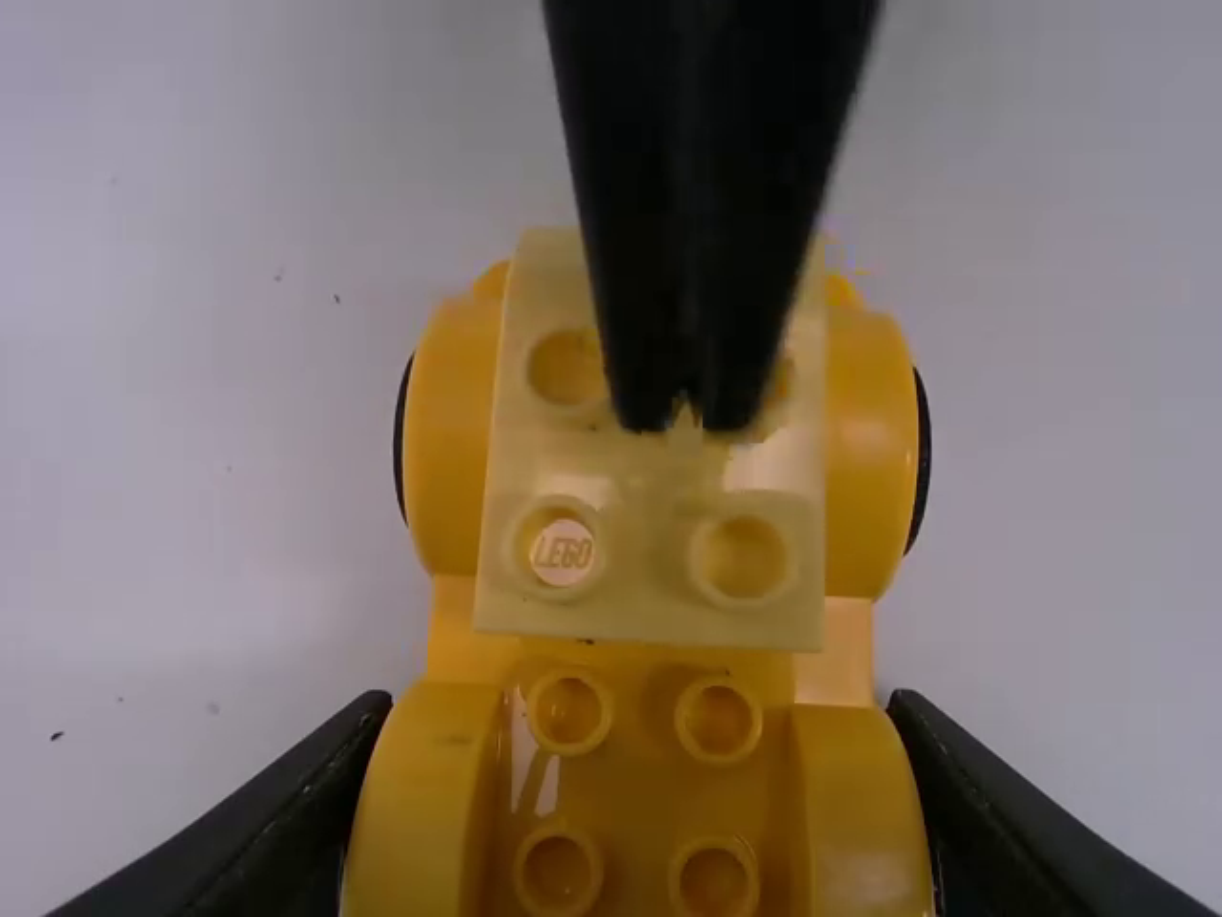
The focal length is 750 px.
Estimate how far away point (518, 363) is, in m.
0.07
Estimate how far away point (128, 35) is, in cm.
13.2
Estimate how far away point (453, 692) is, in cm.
8.0
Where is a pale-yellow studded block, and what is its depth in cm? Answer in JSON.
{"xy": [650, 556], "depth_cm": 6.8}
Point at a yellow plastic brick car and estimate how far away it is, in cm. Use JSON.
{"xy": [453, 449], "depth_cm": 7.9}
